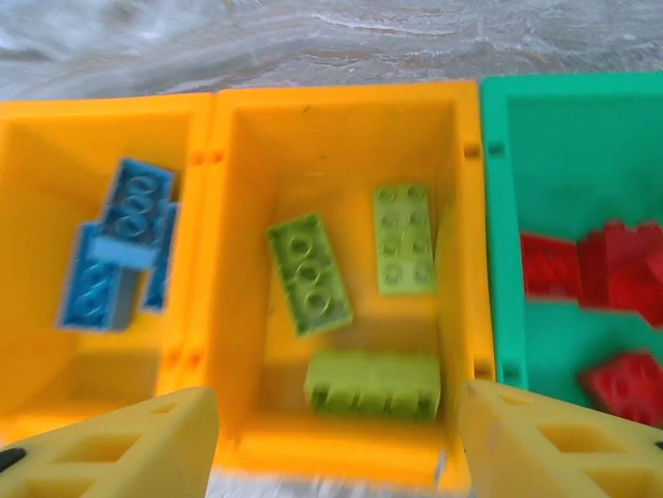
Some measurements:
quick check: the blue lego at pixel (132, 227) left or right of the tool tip Left
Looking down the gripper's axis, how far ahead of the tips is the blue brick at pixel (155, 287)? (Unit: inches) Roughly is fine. 5 inches
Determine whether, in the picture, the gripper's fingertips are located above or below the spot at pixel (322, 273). Below
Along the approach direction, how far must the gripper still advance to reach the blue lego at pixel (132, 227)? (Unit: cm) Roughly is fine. 14 centimetres
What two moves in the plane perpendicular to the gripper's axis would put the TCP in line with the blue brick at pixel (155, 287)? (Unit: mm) Left by 101 millimetres; down by 45 millimetres
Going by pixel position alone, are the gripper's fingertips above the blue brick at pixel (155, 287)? No
